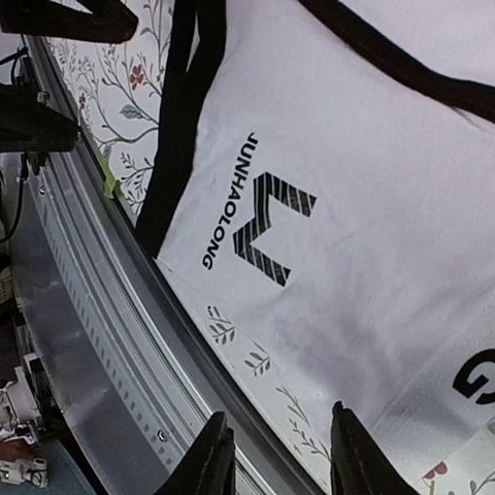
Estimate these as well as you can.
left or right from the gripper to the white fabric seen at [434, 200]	right
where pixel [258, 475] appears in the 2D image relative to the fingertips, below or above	below
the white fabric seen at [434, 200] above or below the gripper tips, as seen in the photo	above
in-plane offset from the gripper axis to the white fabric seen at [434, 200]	4.4 centimeters to the right, then 5.9 centimeters up
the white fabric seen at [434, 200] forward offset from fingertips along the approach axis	2.8 centimeters
